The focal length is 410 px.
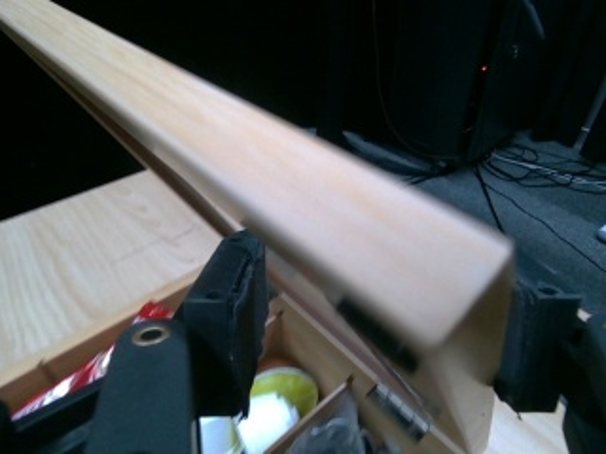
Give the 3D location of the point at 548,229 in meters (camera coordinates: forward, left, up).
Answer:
(1.453, -0.898, -0.010)

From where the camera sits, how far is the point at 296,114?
169.6 centimetres

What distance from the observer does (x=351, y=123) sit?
1.774m

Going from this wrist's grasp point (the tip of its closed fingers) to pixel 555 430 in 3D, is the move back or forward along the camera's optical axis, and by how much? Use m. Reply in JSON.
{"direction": "forward", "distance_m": 0.182}

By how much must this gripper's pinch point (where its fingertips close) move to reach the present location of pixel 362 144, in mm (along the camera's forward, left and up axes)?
(1730, -255, 377)

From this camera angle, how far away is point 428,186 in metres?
1.691

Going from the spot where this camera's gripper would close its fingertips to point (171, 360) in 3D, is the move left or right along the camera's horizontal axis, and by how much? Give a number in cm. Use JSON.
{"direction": "left", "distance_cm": 3.3}

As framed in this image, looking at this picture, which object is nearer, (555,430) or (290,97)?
(555,430)

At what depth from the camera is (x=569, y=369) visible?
0.065m

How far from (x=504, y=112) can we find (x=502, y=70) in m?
0.273

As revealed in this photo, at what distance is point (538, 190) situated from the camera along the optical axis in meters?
1.647

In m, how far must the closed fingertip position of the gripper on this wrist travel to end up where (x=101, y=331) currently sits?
0.238

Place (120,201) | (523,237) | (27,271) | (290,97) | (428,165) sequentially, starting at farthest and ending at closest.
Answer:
1. (428,165)
2. (290,97)
3. (523,237)
4. (120,201)
5. (27,271)

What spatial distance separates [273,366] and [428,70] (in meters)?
1.463

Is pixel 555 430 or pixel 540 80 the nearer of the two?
pixel 555 430

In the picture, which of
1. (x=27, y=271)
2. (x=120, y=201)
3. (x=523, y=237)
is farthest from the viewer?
(x=523, y=237)

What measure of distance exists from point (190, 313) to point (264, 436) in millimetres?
199

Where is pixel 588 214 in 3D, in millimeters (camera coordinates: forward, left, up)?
(1514, -1095, 48)

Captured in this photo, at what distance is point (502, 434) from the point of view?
293 mm

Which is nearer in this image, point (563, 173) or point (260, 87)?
point (260, 87)

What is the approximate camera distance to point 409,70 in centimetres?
153.0

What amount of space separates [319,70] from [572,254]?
3.640ft

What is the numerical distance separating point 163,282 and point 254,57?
1.202 meters

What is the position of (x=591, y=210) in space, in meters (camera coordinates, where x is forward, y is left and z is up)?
(1.534, -1.124, 0.063)

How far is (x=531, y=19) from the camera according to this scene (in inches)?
56.95

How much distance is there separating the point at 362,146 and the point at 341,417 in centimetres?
169.3

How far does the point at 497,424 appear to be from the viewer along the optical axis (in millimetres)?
299
